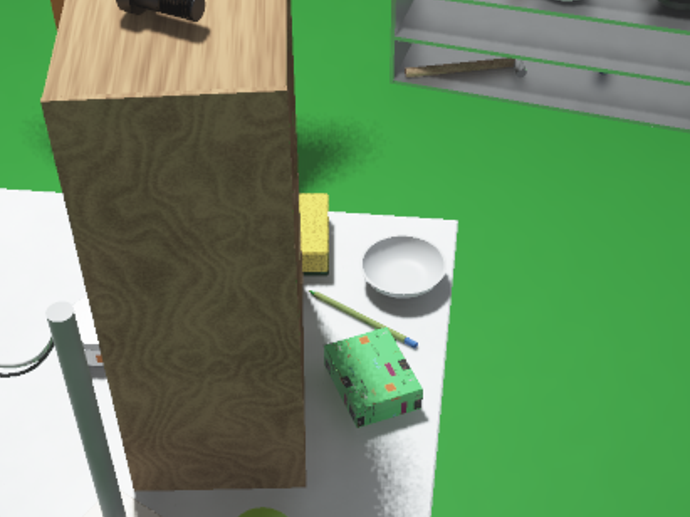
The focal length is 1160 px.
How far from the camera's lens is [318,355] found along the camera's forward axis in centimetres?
123.5

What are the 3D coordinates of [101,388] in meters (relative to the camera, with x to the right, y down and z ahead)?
(-0.257, 0.137, 1.201)

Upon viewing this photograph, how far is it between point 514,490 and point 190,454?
50.17 inches

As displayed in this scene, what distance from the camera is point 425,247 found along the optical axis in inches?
52.26

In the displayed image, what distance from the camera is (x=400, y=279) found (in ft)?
4.303

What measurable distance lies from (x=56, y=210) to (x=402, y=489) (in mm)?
581

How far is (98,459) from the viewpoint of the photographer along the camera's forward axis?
97.4 cm

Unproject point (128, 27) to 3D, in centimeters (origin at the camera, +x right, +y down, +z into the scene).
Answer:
(-15.9, -16.9, 85.3)

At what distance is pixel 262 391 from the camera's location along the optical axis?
1009 mm

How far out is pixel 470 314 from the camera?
2562 millimetres

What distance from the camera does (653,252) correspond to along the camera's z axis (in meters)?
2.700

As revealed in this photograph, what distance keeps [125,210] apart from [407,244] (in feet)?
1.740

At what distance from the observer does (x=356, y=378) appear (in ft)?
3.838

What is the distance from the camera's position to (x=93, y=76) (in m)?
0.810

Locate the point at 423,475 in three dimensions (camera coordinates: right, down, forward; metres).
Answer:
(0.077, 0.211, 1.120)
